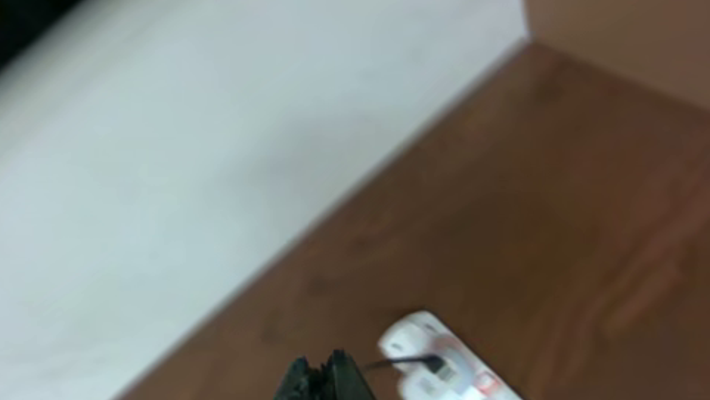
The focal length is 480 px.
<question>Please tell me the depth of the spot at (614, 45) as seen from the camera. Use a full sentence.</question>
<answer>Measured from the camera, the spot at (614, 45) is 62.3 centimetres away.</answer>
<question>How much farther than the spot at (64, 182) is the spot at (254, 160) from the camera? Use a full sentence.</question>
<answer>The front-to-back separation from the spot at (64, 182) back to the spot at (254, 160) is 12.5 centimetres.</answer>
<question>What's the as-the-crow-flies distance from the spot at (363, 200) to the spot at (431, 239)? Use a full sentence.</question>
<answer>The distance from the spot at (363, 200) to the spot at (431, 239) is 11.9 centimetres.</answer>
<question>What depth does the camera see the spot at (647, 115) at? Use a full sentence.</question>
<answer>The range from the camera to the spot at (647, 115) is 59.9 centimetres.</answer>
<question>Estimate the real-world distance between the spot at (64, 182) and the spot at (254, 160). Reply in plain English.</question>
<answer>Straight-line distance, the spot at (64, 182) to the spot at (254, 160): 20.5 centimetres.</answer>
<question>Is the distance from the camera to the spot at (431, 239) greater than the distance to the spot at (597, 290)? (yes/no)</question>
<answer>Yes.</answer>
